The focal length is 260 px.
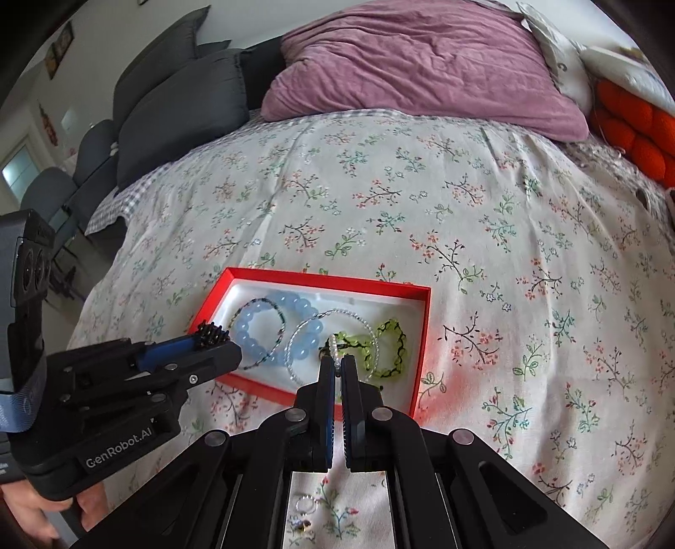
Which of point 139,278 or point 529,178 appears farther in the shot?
point 139,278

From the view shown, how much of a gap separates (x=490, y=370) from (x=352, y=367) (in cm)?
13.4

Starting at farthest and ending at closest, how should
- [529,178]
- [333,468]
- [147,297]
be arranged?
[147,297] > [529,178] > [333,468]

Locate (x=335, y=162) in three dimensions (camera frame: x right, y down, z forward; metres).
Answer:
(-0.005, -0.193, 0.337)

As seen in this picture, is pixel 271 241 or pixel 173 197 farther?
pixel 173 197

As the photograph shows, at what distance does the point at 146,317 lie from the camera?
0.922 feet

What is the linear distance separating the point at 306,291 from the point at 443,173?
0.803 ft

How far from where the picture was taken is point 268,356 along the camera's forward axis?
6.87 inches

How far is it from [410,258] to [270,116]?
1.846 ft

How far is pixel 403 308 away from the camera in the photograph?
0.596 feet

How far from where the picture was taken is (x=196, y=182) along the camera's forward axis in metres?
0.44

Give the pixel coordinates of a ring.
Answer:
(305, 504)

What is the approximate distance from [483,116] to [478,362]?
51.7cm

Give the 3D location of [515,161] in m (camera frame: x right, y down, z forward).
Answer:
(0.253, -0.195, 0.272)

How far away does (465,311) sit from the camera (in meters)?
0.21

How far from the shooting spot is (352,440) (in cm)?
7.0

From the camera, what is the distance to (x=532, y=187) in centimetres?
25.0

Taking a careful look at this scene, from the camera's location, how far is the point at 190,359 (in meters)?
0.12
